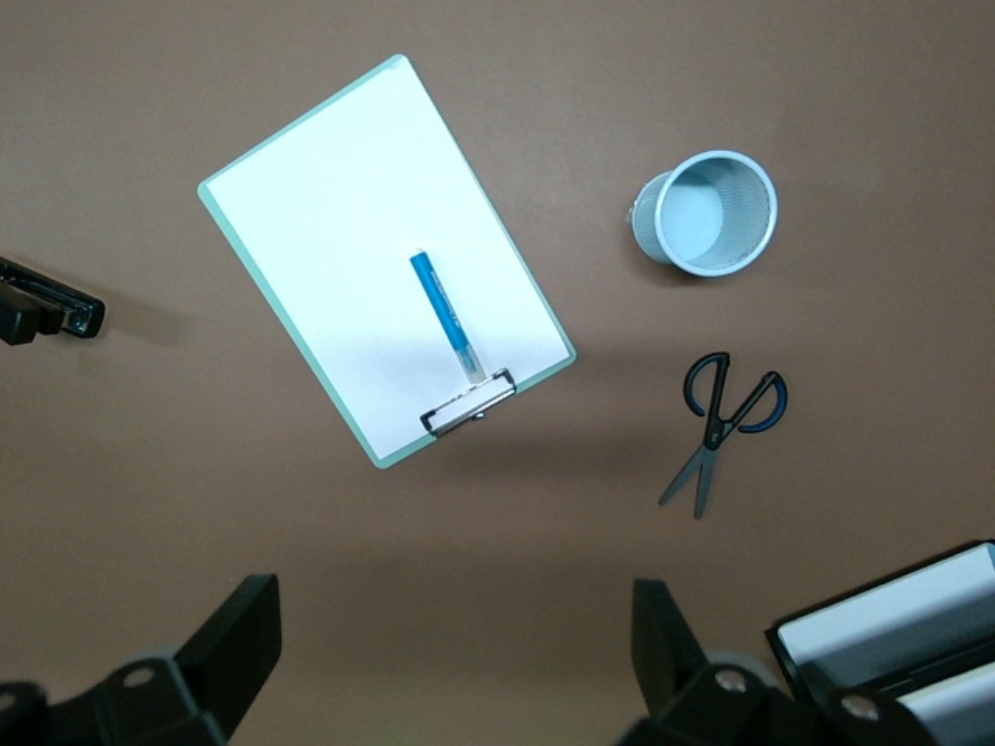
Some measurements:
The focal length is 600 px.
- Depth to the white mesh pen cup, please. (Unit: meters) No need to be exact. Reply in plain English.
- Approximately 0.53 metres.
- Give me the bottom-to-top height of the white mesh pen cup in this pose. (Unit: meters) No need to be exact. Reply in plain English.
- Its top is 0.10 metres up.
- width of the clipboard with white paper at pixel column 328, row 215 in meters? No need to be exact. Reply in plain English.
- roughly 0.22 metres
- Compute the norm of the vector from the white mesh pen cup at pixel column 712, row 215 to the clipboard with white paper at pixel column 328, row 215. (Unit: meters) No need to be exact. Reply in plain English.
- That's roughly 0.34 metres.
